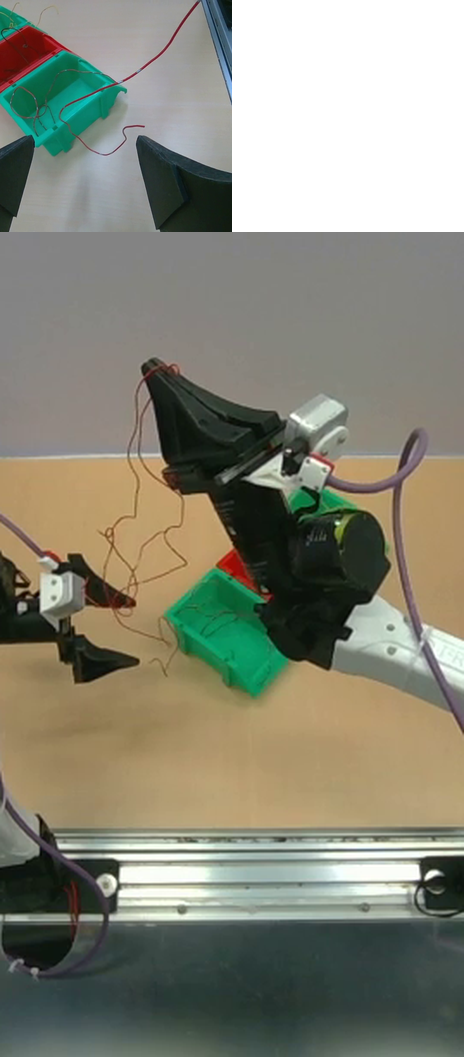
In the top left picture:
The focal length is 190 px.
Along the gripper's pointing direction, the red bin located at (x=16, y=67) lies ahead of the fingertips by 10.6 in.
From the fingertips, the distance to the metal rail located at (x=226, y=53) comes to 16.4 in.
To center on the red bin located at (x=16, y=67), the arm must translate left.
